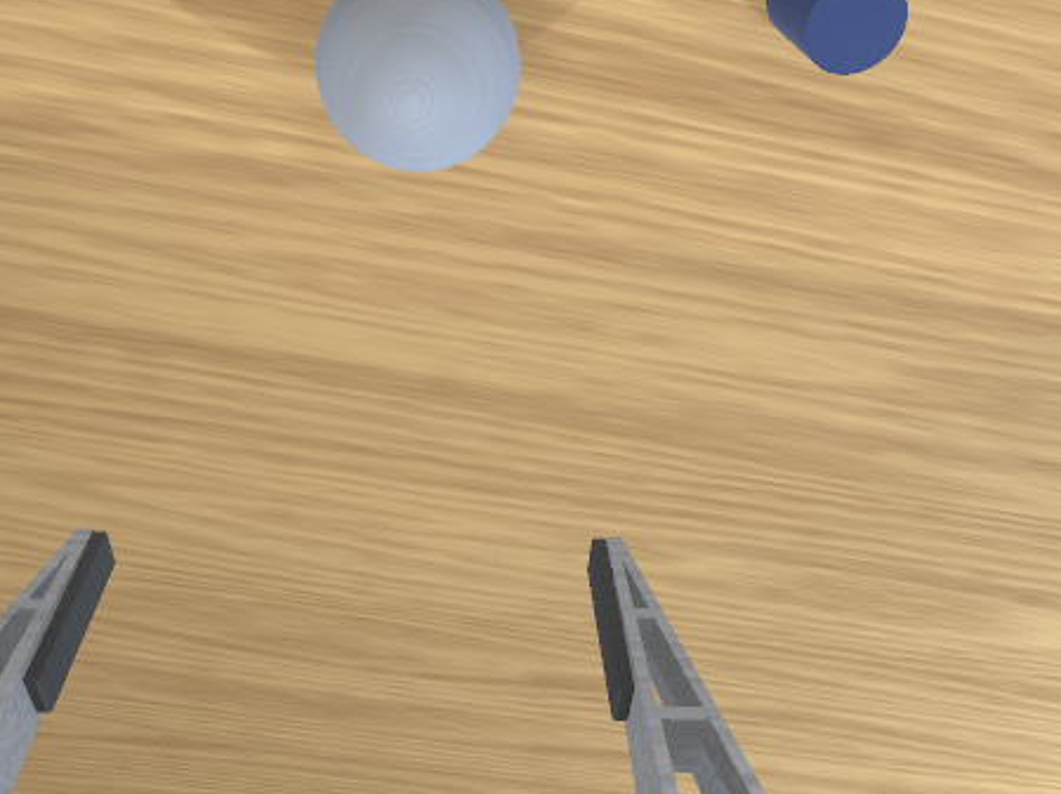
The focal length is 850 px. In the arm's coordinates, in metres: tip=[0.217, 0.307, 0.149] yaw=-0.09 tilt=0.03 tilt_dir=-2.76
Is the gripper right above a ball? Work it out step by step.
Ball: pixel (418, 64)
Spot straight below the gripper: (412, 170)
Gap right in the image ≈ 0.004 m
Gap up in the image ≈ 0.038 m
Image right, in the arm's axes = (cos(yaw), sin(yaw)) = (cos(-0.09), sin(-0.09)) = (0.996, -0.090)
Image up, in the arm's axes = (-sin(yaw), cos(yaw)) = (0.090, 0.996)
Move = gap right × image right + gap up × image up = 0.004 × (0.996, -0.090) + 0.038 × (0.090, 0.996) = (0.007, 0.037) m
Goal = tip + move = (0.217, 0.307) + (0.007, 0.037) = (0.224, 0.344) m
Distance to move = √(0.007² + 0.037²) = 0.038 m
Lined up (within 0.02 m)? 0.038 ≥ 0.02, so no
